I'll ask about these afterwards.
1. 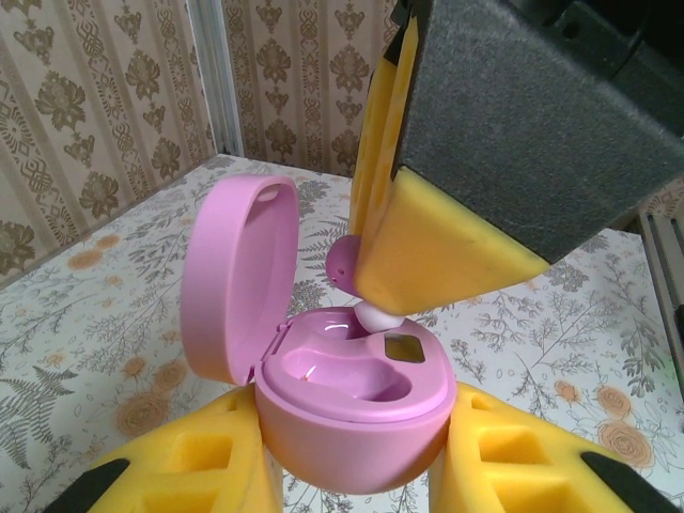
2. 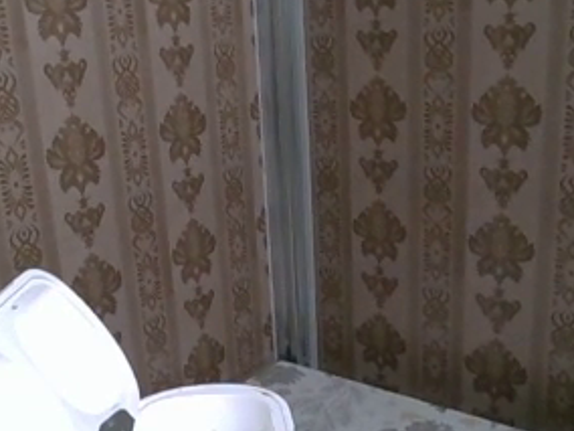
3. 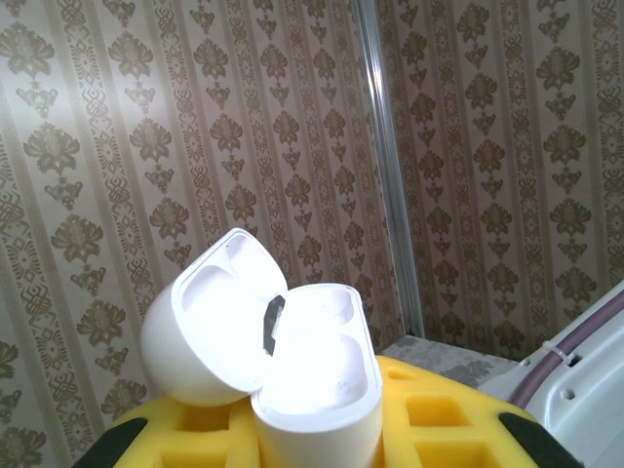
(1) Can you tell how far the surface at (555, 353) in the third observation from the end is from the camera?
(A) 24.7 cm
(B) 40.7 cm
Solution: (B) 40.7 cm
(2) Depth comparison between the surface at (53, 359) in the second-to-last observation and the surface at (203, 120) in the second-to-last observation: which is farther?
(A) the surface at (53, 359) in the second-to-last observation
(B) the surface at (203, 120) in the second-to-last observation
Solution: (B) the surface at (203, 120) in the second-to-last observation
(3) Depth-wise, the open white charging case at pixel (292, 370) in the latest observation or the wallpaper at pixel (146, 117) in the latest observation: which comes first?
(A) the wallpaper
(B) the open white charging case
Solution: (B) the open white charging case
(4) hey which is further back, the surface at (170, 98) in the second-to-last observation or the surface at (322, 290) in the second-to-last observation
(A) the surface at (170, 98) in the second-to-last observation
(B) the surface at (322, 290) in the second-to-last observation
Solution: (B) the surface at (322, 290) in the second-to-last observation
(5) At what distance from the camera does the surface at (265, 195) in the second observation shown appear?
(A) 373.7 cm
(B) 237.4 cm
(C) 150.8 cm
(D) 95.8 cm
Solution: (D) 95.8 cm
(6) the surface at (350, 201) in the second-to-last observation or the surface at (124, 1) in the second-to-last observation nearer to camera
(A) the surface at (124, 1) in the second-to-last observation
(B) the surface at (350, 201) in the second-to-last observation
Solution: (A) the surface at (124, 1) in the second-to-last observation
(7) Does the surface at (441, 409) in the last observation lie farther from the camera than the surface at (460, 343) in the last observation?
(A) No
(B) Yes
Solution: (A) No
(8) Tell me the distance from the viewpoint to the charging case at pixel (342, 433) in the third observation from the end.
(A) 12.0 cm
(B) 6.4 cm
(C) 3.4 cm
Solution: (B) 6.4 cm
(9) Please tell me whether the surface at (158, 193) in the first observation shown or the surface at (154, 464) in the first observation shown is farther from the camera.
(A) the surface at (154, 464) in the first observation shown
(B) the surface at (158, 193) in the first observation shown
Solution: (B) the surface at (158, 193) in the first observation shown
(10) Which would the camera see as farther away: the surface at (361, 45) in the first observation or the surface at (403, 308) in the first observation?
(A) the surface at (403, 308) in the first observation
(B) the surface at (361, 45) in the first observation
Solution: (B) the surface at (361, 45) in the first observation
